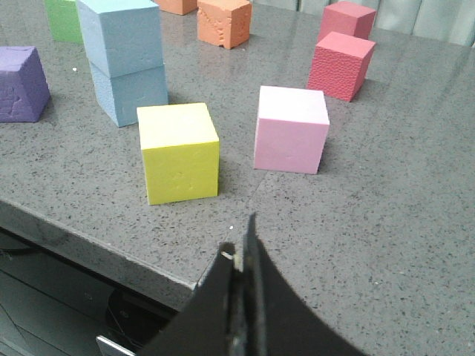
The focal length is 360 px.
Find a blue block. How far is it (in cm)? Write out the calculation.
Pixel: (121, 31)
Edges: (83, 39), (160, 34)
Span in the image = √((160 - 83)² + (39 - 34)²) = 77 px
Physical span ≈ 7.9 cm
Depth = focal length · physical span / span in the image = 360 · 7.9 / 77 = 36.9 cm
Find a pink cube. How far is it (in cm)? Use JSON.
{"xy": [292, 116], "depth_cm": 32.5}
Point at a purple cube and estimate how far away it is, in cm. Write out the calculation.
Pixel: (24, 87)
Edges: (24, 47), (24, 121)
Span in the image = 121 - 47 = 74 px
Physical span ≈ 7.9 cm
Depth = focal length · physical span / span in the image = 360 · 7.9 / 74 = 38.4 cm
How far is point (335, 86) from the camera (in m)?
0.47
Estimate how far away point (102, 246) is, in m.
0.28
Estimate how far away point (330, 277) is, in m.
0.27
